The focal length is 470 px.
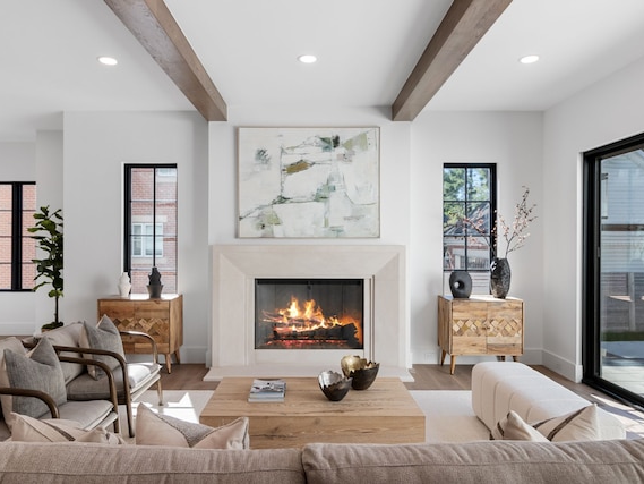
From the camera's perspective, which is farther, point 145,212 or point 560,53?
point 145,212

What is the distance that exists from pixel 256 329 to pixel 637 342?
3288 mm

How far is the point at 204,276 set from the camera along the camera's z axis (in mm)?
4869

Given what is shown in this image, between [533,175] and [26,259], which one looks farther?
[26,259]

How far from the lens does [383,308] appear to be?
182 inches

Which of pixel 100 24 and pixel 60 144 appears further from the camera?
pixel 60 144

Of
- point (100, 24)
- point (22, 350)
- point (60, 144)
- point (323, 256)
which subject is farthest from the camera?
point (60, 144)

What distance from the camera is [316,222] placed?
467 cm

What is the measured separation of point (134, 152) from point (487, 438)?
13.6ft

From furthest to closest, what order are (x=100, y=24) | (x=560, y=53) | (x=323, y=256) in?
(x=323, y=256) → (x=560, y=53) → (x=100, y=24)

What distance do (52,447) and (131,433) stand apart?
2.05m

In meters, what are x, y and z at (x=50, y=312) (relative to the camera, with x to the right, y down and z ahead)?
(-3.32, 0.86, 5.69)

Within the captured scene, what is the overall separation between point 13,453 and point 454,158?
4.62m

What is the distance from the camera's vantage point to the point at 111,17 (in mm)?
2800

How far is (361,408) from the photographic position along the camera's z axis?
2630 mm

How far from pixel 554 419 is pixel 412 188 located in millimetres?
3623

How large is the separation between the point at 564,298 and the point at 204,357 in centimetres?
362

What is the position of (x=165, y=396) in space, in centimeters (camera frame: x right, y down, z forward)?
(-128, 126, 382)

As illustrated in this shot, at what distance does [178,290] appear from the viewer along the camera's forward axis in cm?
488

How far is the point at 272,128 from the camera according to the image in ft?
15.3

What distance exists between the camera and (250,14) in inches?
108

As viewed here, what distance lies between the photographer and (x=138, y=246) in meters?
4.99

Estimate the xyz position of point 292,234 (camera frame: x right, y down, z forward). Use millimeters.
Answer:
(-293, -79, 4667)
